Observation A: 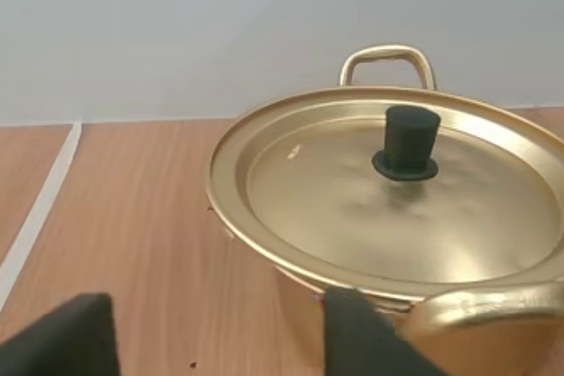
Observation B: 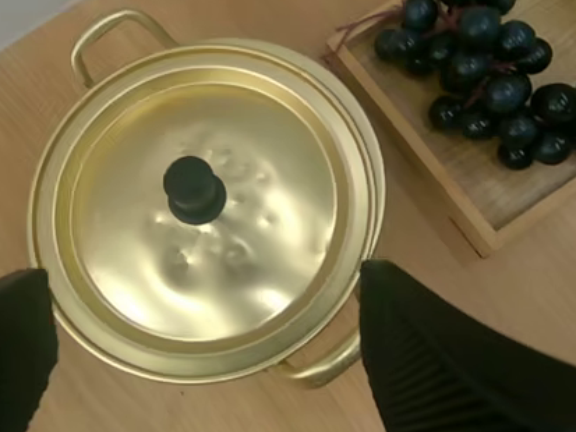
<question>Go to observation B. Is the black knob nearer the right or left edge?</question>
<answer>left</answer>
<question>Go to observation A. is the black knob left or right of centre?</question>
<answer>right</answer>
